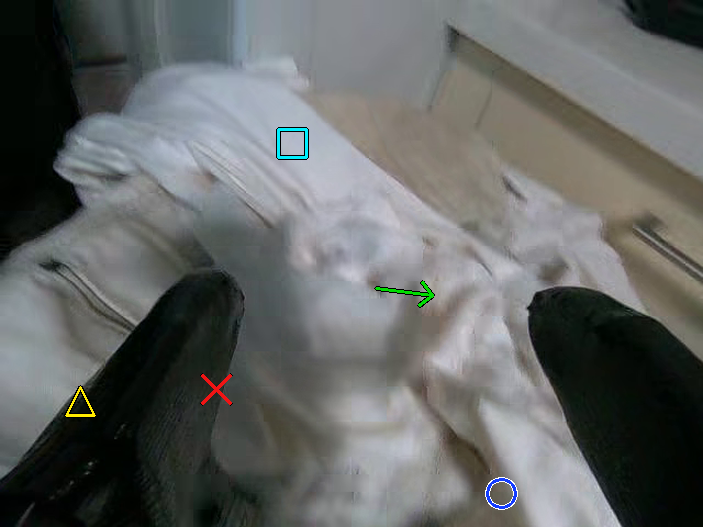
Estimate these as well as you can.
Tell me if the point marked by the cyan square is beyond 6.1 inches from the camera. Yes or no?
yes

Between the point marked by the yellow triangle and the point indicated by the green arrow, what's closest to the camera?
The point marked by the yellow triangle, by the look of it.

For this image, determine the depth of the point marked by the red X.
It's 3.5 inches away.

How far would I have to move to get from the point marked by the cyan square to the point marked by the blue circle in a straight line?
Around 8.7 inches, point to point.

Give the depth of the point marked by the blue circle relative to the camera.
It's roughly 5.4 inches from the lens.

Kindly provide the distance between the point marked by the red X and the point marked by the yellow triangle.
Roughly 1.2 inches in a straight line.

